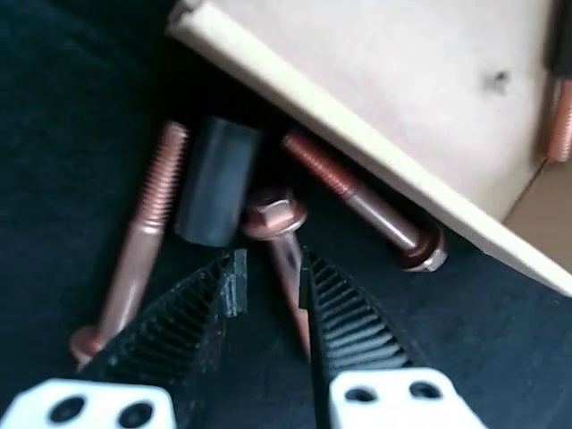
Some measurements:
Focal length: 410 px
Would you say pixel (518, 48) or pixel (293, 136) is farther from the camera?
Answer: Pixel (518, 48)
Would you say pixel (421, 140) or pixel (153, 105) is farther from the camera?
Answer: Pixel (421, 140)
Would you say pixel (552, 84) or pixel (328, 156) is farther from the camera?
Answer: Pixel (552, 84)
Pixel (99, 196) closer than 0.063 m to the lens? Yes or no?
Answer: No
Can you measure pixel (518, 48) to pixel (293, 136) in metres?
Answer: 0.087 m
